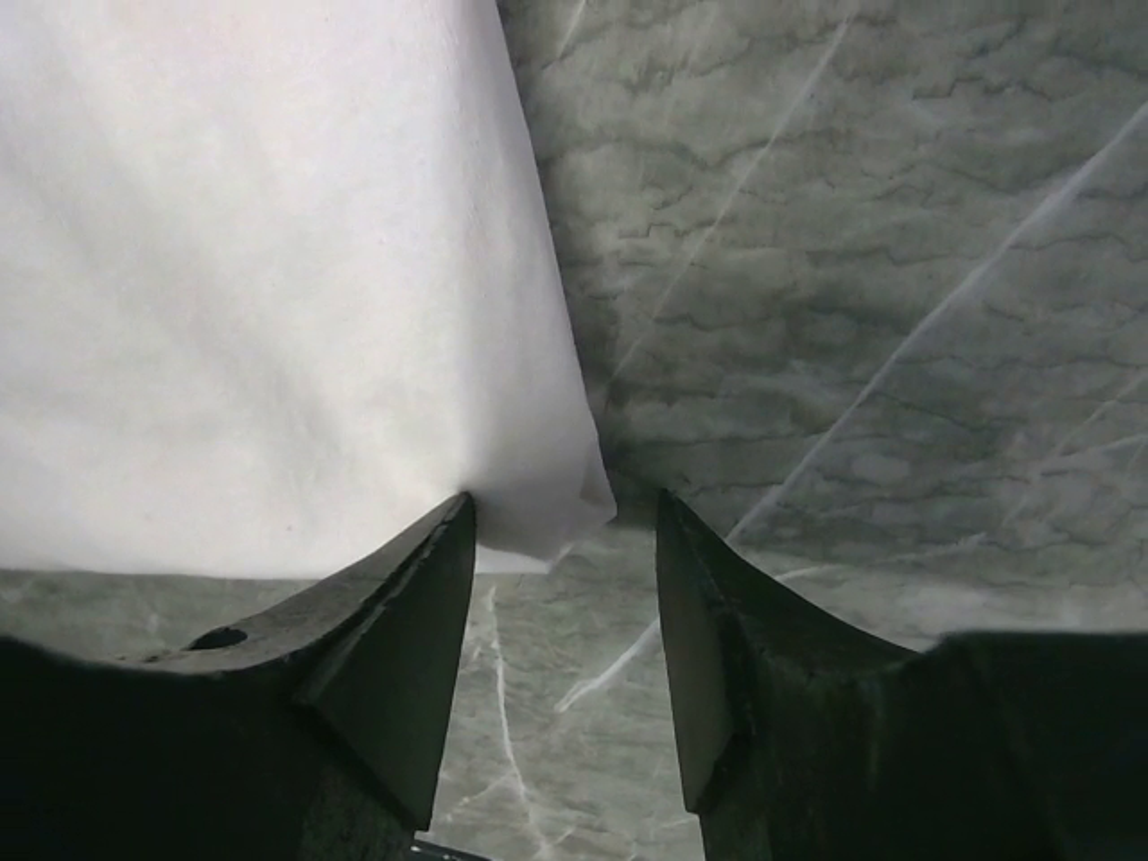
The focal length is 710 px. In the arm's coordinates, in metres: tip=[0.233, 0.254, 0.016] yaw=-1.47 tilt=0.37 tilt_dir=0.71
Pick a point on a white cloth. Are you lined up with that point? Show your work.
White cloth: pixel (284, 327)
Going straight down, the gripper lands at: (563, 514)
Error right in the image ≈ -0.050 m
Error up in the image ≈ 0.042 m
Image right, in the arm's axes = (cos(yaw), sin(yaw)) = (cos(-1.47), sin(-1.47)) = (0.101, -0.995)
Image up, in the arm's axes = (-sin(yaw), cos(yaw)) = (0.995, 0.101)
Move = error right * image right + error up * image up = -0.050 * (0.101, -0.995) + 0.042 * (0.995, 0.101) = (0.037, 0.054) m
Target = tip + move = (0.233, 0.254) + (0.037, 0.054) = (0.270, 0.308) m
Length of the move = sqrt(0.037^2 + 0.054^2) = 0.065 m
Lined up (within 0.02 m)? 0.065 >= 0.02, so no
